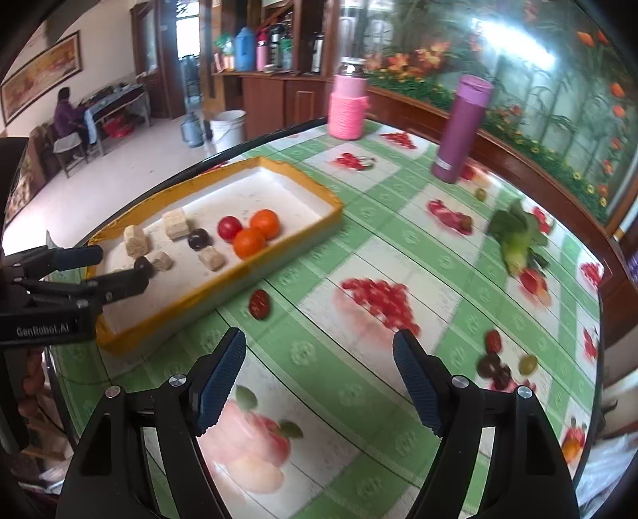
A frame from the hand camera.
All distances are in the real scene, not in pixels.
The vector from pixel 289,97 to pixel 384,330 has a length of 58.3 inches.
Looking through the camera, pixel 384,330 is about 8.8 inches away.
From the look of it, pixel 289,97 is 47.9 inches from the camera.
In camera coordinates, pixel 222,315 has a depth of 8.7 inches.
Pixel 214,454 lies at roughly 5.6 inches from the camera.
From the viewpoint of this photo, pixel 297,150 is 16.9 inches away.
